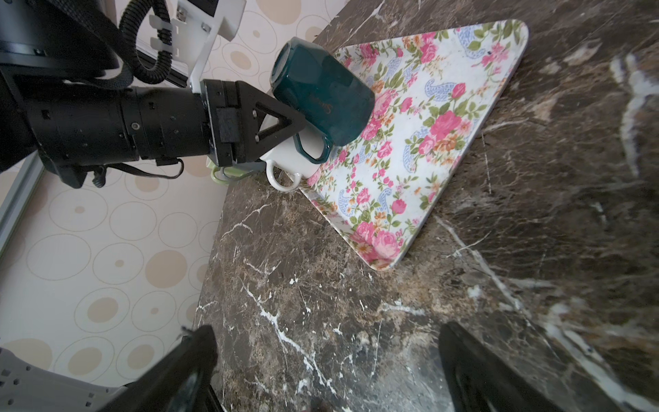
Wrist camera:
### Measure the surface at (437, 269) to the surface at (225, 275), straight line. (in cm) A rough figure will do. Say it as you would aloud.
fifty-two centimetres

### How far off is the surface at (175, 189) from whoever took this picture? (in cm) A rough figure will do. Say it as you would aloud.
seventy-three centimetres

### distance camera the surface at (270, 18)
(in cm) A rough figure will do. Say it as you would aloud.
fifty-four centimetres

### Can you tell me whether the surface at (122, 320) or the surface at (512, 239) is closer to the camera?
the surface at (512, 239)

### Now determine: the surface at (192, 66) or the surface at (437, 269), which is farther from the camera?
the surface at (192, 66)

### what is distance of the surface at (225, 275) to the camera
(in cm) A rough figure will do. Say it as you would aloud.
fifty-six centimetres

### In three-dimensional space, how far apart are the surface at (122, 320) and the surface at (192, 66)? (in cm) A rough figure will do. Say it as you would aloud.
seventy-three centimetres

### How distant is the surface at (512, 239) from the surface at (270, 18)? (in cm) A rough figure will do. Say it as you would aloud.
sixty-three centimetres

